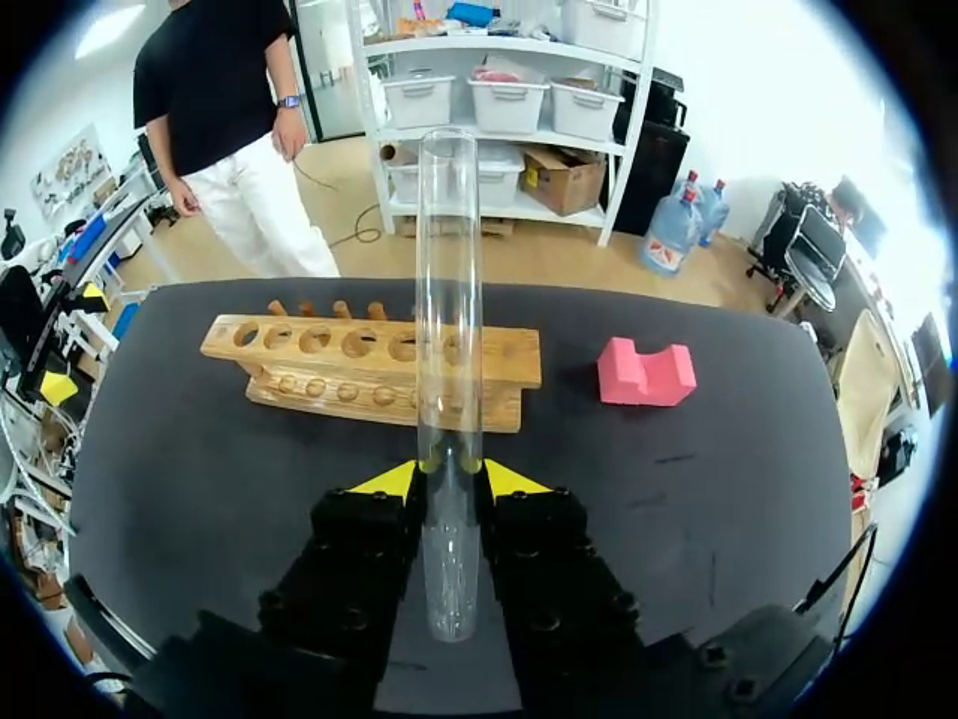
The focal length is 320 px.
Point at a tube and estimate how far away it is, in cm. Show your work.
Pixel: (446, 228)
Endpoints: (418, 385), (481, 385)
Size in the image = 481 - 418 = 63 px
Physical size ≈ 2.0 cm
Distance = focal length · physical size / size in the image = 320 · 2.0 / 63 = 10.2 cm
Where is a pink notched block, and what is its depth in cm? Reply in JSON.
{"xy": [660, 381], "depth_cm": 22.8}
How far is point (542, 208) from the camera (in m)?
1.41
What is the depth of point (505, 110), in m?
0.94
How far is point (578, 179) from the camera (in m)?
1.22
